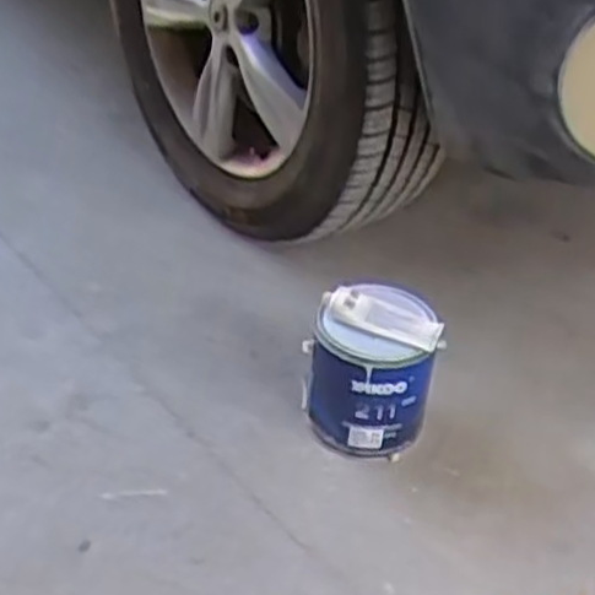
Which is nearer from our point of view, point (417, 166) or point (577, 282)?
point (417, 166)

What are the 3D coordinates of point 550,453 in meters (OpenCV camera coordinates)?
(0.318, 0.196, 1.171)

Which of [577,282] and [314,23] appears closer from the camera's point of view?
[314,23]

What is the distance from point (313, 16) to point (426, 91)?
0.20m

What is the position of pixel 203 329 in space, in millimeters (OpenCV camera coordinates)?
(-131, 46, 1351)

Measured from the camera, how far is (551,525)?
1.10 m

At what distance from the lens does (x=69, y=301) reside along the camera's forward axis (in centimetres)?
135.0

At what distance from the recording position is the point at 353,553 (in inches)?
40.02

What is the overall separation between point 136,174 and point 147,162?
1.27 inches

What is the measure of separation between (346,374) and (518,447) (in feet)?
0.82

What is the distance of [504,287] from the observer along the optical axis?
1520 millimetres

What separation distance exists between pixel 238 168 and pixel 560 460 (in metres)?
0.66

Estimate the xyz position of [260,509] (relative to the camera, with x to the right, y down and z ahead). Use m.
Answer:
(-0.042, 0.241, 1.073)

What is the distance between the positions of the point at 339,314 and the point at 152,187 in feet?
1.87

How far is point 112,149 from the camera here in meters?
1.64

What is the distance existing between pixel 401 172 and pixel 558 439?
41.3 centimetres

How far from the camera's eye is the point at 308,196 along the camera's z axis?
4.425 feet

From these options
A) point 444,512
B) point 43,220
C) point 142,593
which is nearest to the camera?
point 142,593

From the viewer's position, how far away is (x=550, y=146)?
1.09 meters

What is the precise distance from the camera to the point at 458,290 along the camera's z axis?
150.3 centimetres

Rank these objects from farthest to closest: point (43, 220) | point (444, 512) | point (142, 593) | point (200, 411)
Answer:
point (43, 220) > point (200, 411) > point (444, 512) > point (142, 593)

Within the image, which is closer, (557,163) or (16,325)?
(557,163)

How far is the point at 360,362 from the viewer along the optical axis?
1.08m
